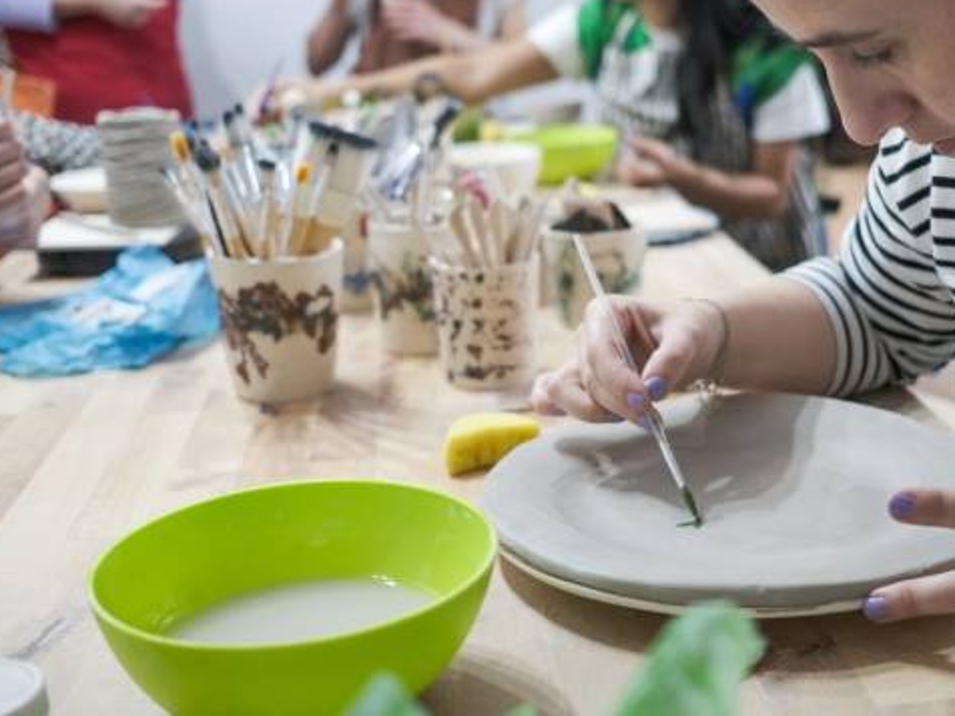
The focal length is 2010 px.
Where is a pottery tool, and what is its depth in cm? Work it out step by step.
Position in the image: (634, 368)
Edge pixels: (574, 235), (699, 526)
Apparent size = sqrt((699 - 574)^2 + (526 - 235)^2) = 317 px
Actual size: about 18.8 cm
Depth = focal length * actual size / apparent size = 2010 * 18.8 / 317 = 119.2 cm
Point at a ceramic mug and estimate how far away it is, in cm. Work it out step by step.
Position in the image: (279, 323)
Edge pixels: (279, 404), (281, 259)
Apparent size = sqrt((281 - 279)^2 + (404 - 259)^2) = 145 px
Actual size: about 9.7 cm
Depth = focal length * actual size / apparent size = 2010 * 9.7 / 145 = 134.5 cm
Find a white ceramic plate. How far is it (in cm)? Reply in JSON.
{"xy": [747, 500], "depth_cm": 116.1}
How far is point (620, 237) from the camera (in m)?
1.543
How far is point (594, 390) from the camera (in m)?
1.228
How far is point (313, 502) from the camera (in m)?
1.043
